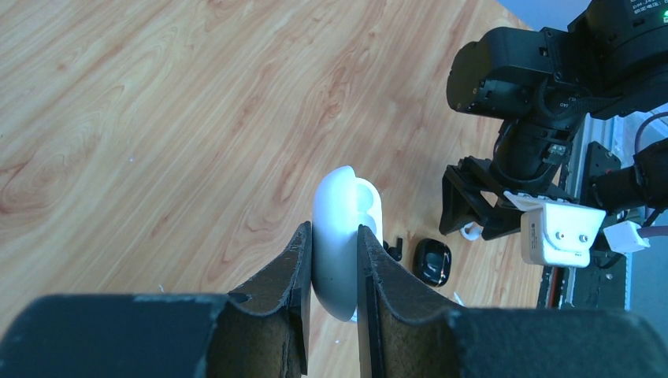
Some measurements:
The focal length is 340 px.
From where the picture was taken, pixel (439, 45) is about 53.2 cm away.
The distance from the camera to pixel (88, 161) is 31.2 cm.
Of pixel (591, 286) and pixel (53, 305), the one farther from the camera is pixel (591, 286).
